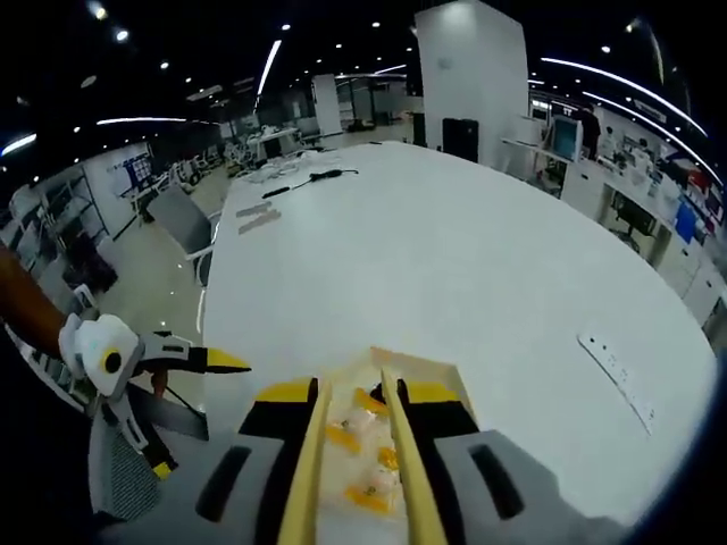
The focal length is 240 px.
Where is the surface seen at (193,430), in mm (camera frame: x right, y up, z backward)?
(-244, -230, -230)

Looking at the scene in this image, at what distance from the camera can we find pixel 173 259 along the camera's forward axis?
7.855ft

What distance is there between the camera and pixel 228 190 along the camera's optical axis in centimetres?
112.1

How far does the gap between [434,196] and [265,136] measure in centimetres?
524.7

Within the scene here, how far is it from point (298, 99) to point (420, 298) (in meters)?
6.640

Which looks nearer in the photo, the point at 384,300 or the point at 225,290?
the point at 384,300

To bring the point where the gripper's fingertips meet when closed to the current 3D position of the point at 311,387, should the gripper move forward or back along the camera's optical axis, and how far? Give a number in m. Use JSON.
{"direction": "back", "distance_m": 0.034}

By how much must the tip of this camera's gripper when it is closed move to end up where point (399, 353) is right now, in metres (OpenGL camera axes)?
(0.037, -0.043, -0.155)

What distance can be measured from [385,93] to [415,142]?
3370 millimetres

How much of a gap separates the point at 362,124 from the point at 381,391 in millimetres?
6750

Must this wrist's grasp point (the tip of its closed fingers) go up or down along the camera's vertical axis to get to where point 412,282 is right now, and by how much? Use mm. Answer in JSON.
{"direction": "up", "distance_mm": 41}

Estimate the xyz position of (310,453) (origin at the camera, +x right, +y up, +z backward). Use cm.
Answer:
(-1.3, -4.8, -4.9)

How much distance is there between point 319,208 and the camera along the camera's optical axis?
71.9 centimetres

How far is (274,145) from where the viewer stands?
4.515m

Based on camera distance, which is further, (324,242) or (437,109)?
(437,109)

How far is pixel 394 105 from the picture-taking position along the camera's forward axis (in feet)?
16.979

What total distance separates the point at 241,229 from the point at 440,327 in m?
0.636

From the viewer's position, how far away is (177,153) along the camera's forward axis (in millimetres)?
4451

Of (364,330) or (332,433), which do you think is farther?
(364,330)

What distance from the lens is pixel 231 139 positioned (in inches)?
192.21

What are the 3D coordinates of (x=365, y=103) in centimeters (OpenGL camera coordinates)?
(13.7, 453.6, -518.7)

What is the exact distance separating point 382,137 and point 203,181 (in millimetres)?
4821

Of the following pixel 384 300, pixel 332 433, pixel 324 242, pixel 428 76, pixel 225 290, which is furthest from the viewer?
pixel 428 76

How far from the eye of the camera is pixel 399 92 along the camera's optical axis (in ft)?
16.215

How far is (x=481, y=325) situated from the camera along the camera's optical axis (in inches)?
13.15

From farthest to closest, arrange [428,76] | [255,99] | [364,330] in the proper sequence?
[255,99]
[428,76]
[364,330]

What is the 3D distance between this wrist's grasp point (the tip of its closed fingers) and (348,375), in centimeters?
17.5
